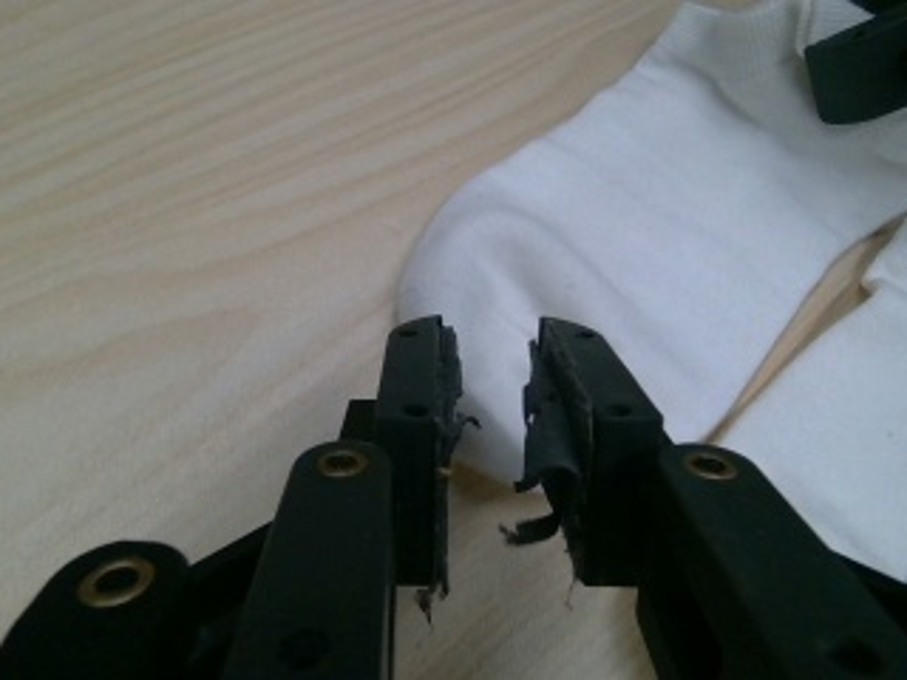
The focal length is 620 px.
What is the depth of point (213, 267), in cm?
13.7
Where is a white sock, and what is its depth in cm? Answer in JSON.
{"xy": [661, 222], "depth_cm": 16.1}
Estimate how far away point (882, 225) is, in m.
0.176
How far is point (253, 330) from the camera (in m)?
0.131
